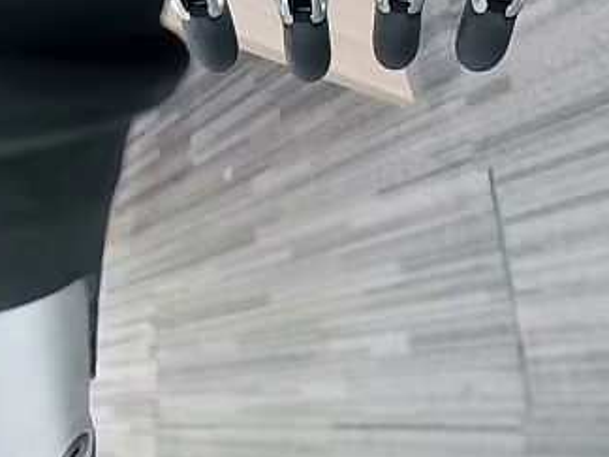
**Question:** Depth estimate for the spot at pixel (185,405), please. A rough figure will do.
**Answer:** about 1.3 meters

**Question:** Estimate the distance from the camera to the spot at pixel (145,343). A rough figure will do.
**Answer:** about 1.4 meters

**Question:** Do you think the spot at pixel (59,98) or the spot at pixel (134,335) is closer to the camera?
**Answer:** the spot at pixel (59,98)

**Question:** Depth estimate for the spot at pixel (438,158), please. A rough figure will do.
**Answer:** about 0.8 meters

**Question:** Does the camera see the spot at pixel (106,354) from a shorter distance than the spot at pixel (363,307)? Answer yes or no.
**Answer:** no

